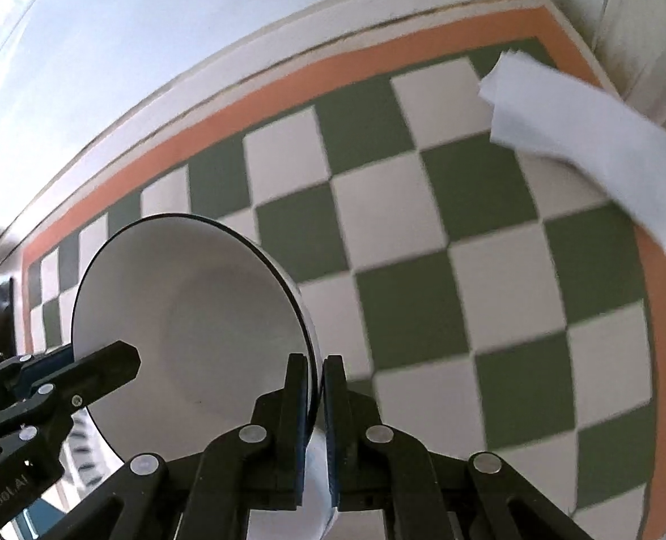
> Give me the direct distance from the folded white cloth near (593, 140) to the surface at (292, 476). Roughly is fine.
Approx. 30 cm
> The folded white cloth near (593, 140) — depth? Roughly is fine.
Approx. 21 cm
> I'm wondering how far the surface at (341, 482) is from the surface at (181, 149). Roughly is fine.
Approx. 41 cm
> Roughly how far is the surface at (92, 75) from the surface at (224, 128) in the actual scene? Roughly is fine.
Approx. 18 cm
